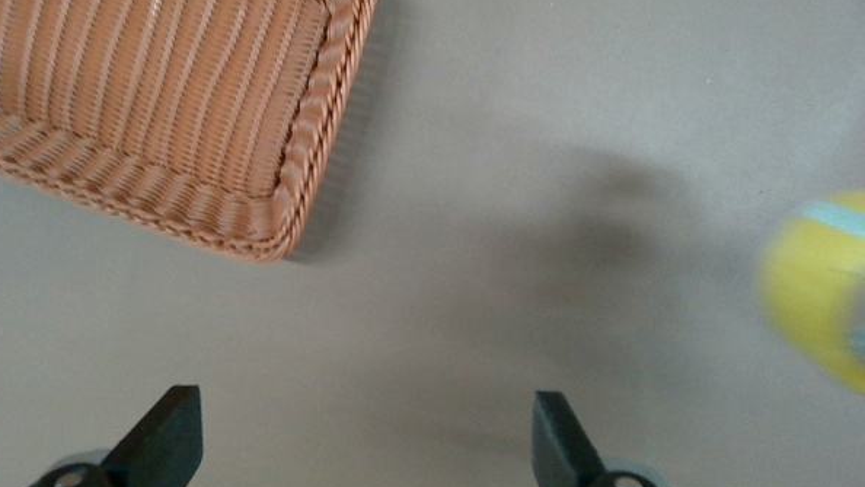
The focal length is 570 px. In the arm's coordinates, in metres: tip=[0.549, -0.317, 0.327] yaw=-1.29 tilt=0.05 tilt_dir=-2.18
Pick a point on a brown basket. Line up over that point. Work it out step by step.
Brown basket: at (147, 34)
Going straight down, the gripper lands at: (380, 232)
Gap right in the picture ≈ -0.184 m
Gap up in the picture ≈ 0.169 m
Picture right, in the arm's axes = (cos(yaw), sin(yaw)) = (cos(-1.29), sin(-1.29)) = (0.277, -0.961)
Picture up, in the arm's axes = (-sin(yaw), cos(yaw)) = (0.961, 0.277)
Move = gap right × picture right + gap up × picture up = -0.184 × (0.277, -0.961) + 0.169 × (0.961, 0.277) = (0.111, 0.224) m
Goal = tip + move = (0.549, -0.317) + (0.111, 0.224) = (0.660, -0.093) m
Length of the move = √(0.111² + 0.224²) = 0.250 m
Lined up before the move (within 0.02 m)? 0.250 ≥ 0.02, so no
